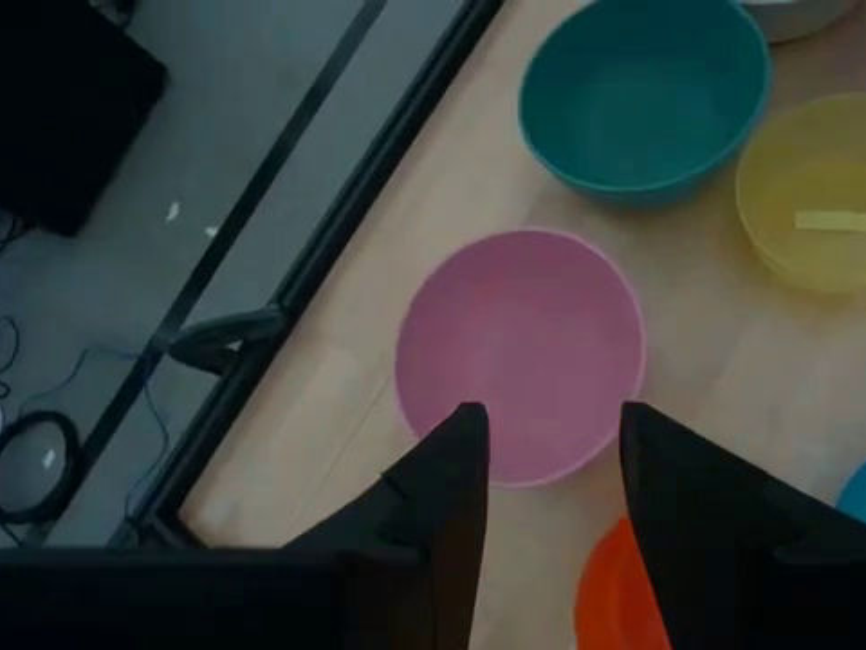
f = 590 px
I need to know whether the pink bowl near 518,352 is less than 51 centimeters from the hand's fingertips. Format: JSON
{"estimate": true}
